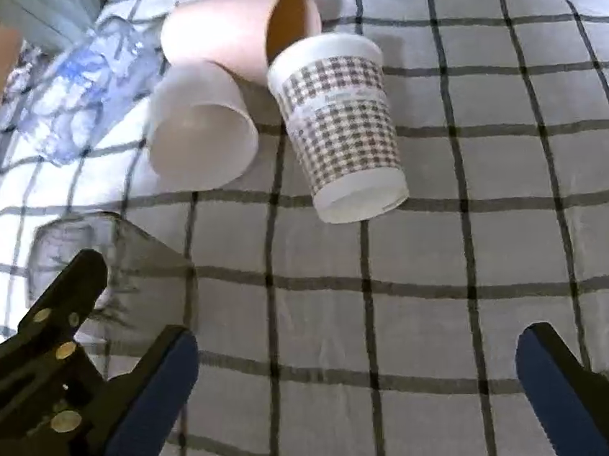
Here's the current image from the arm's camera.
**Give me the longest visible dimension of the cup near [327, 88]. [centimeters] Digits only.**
10.7

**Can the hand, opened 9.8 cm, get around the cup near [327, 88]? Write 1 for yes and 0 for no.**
1

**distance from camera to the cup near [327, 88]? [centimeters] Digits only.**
22.8

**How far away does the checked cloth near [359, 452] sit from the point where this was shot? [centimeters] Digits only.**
20.7

